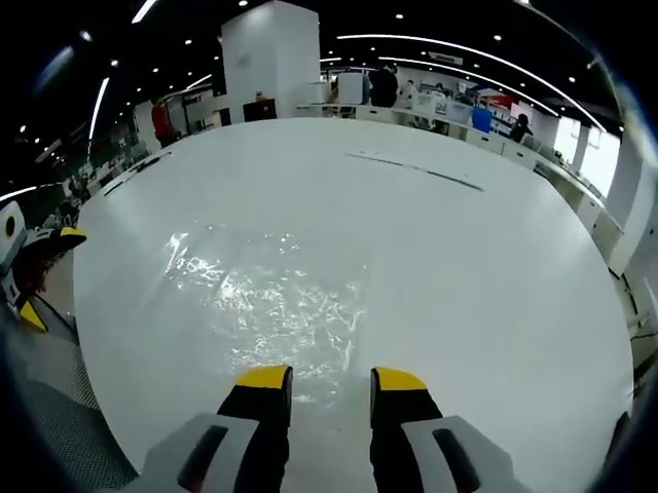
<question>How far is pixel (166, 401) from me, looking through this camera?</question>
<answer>About 11 cm from the camera.</answer>
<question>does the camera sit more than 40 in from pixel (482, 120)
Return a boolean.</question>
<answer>true</answer>
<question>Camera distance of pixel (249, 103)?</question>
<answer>Maybe 202 cm.</answer>
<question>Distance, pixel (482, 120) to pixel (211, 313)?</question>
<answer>It comes to 288 cm.</answer>
